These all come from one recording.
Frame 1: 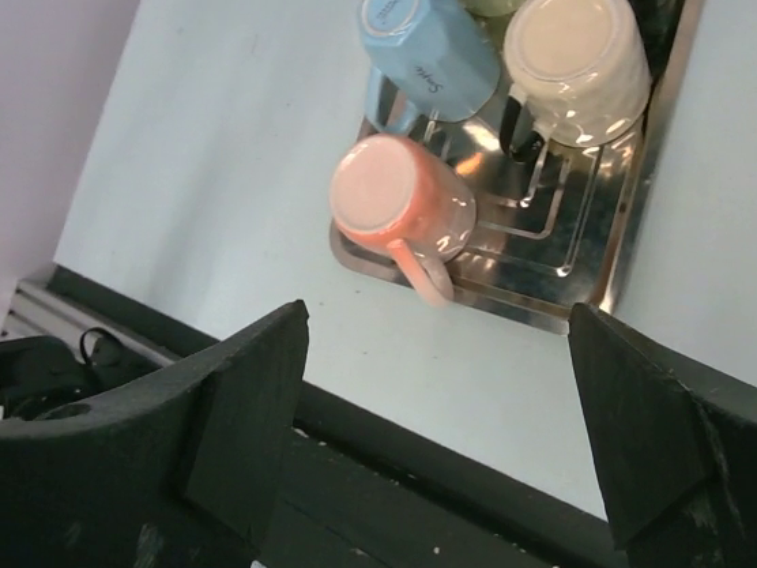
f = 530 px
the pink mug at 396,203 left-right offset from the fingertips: 2.9 centimetres to the left.
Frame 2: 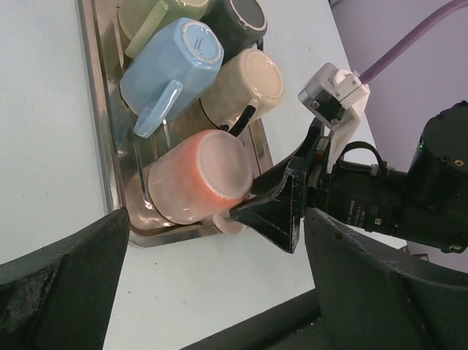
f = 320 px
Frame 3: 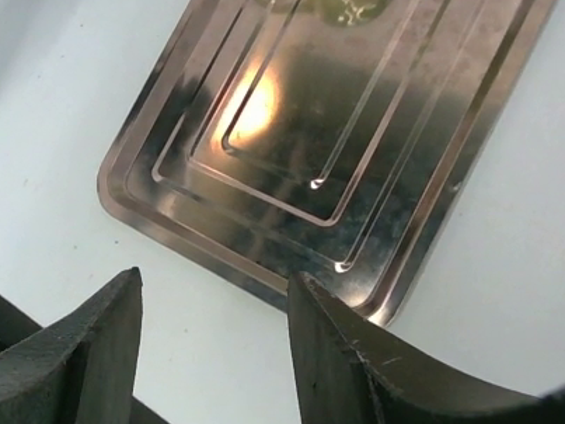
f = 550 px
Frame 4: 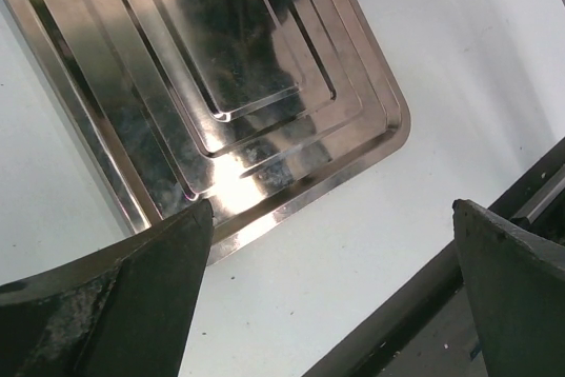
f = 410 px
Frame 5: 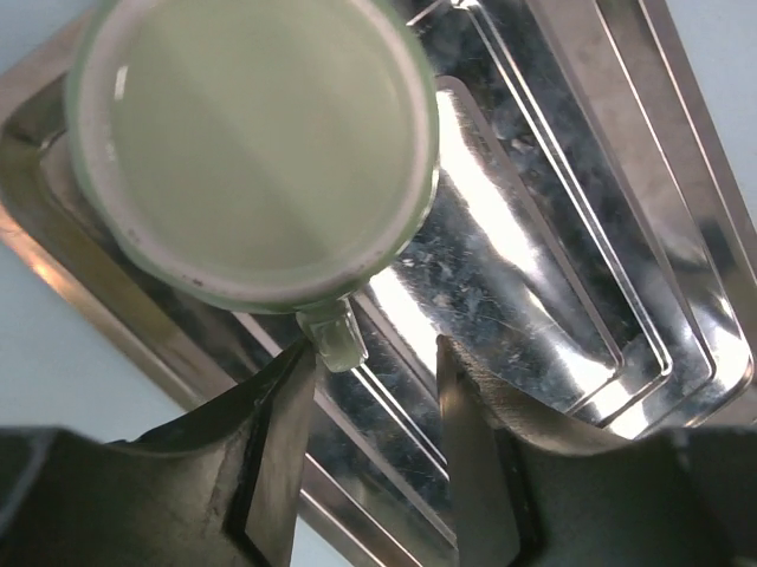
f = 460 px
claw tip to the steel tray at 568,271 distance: 12.0 centimetres.
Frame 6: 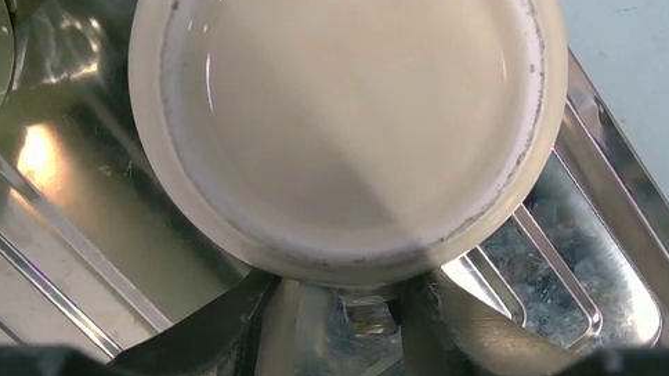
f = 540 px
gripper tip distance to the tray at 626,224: 11.4 centimetres.
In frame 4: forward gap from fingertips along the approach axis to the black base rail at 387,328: 3.2 centimetres.
